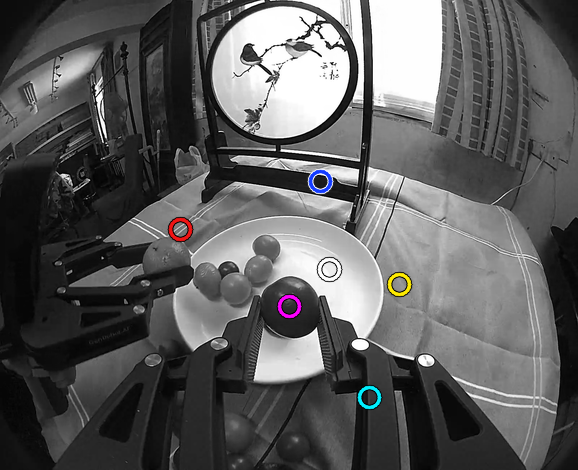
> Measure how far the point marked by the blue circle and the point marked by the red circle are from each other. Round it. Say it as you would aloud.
Twenty-nine centimetres.
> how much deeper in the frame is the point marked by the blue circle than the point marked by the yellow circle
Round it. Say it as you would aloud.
Thirteen centimetres.
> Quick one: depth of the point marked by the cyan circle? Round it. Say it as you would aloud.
Five centimetres.
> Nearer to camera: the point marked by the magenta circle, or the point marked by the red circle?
The point marked by the magenta circle.
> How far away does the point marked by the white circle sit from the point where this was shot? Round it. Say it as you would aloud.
Thirty centimetres.
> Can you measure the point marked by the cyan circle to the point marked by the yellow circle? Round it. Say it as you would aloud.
Twenty-seven centimetres.
